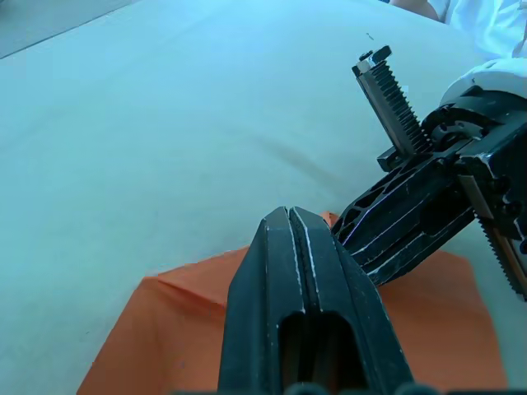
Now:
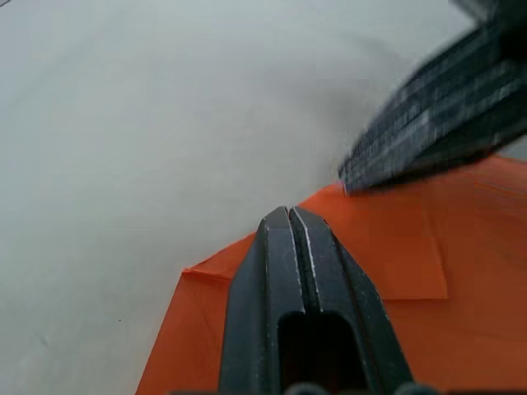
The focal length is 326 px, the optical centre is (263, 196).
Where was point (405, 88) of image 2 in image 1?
moved
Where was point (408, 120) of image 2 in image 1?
moved
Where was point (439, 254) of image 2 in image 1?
hidden
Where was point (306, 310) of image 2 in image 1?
on the gripper
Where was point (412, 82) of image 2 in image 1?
moved
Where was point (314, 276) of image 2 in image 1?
on the gripper
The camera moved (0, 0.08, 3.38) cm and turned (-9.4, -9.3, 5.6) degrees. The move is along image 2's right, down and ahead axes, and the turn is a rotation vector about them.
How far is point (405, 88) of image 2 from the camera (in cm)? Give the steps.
Same point in image 1: it moved, so can't triangulate
Estimated depth ~ 9.6 cm
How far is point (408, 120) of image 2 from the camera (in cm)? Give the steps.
Same point in image 1: it moved, so can't triangulate
Estimated depth ~ 9.0 cm
